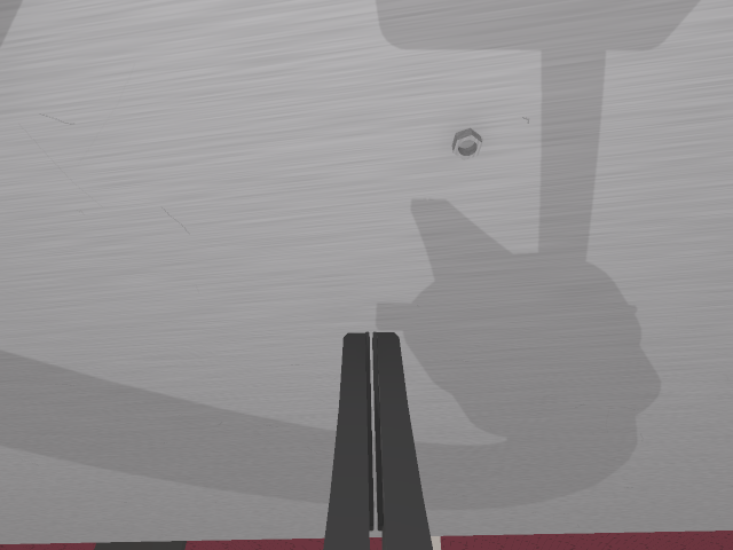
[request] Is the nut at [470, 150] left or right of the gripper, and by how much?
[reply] Right: 4 cm.
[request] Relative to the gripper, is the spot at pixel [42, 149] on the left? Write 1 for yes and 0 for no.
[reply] 1
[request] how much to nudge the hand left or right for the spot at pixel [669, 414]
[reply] Right: 22 cm.
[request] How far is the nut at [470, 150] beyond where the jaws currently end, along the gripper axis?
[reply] 9 cm.
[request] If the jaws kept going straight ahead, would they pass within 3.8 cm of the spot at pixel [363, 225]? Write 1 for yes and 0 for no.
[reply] 0
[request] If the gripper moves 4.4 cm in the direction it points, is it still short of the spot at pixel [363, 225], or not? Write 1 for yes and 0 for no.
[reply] 1
